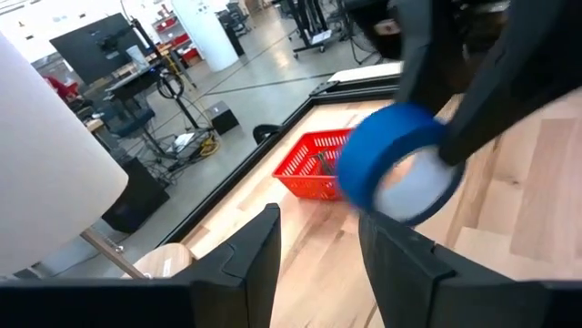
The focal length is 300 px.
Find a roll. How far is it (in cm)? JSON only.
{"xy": [398, 132], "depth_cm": 12.0}
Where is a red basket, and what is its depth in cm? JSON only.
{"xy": [322, 144], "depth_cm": 49.0}
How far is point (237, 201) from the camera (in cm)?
52.9
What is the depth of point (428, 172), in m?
0.132
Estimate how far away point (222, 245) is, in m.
0.074
